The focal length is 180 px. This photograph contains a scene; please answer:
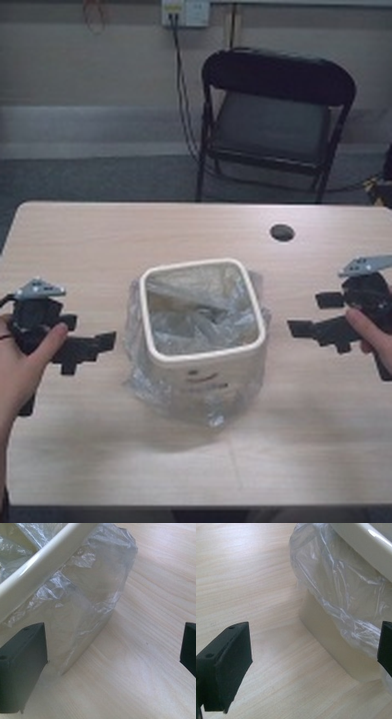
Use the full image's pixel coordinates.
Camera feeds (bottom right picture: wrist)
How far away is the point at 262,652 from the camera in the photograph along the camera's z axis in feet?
0.718

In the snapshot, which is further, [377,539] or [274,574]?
[274,574]

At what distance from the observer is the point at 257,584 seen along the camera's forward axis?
27.1 centimetres

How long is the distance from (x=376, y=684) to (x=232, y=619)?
8.16 inches

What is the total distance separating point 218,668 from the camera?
0.213 feet

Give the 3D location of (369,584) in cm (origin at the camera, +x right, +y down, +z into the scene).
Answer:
(5.6, -2.7, 12.9)

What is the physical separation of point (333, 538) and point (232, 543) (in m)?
0.226

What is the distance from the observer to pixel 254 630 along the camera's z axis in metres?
0.232

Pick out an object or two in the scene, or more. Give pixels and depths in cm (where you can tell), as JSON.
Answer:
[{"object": "bag", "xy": [337, 584]}, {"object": "bin wall", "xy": [328, 641], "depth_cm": 22.5}]

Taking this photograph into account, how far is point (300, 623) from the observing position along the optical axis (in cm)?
25.2

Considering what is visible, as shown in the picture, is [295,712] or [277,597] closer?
[295,712]

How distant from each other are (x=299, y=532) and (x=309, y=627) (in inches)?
4.85

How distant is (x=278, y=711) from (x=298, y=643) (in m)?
0.084

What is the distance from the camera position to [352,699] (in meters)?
0.214

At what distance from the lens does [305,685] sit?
0.688 ft

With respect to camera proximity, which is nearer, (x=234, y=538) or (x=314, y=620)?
(x=314, y=620)

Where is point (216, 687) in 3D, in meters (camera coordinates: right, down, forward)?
(-0.029, 0.024, 0.065)

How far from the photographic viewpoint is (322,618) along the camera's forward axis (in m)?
0.212
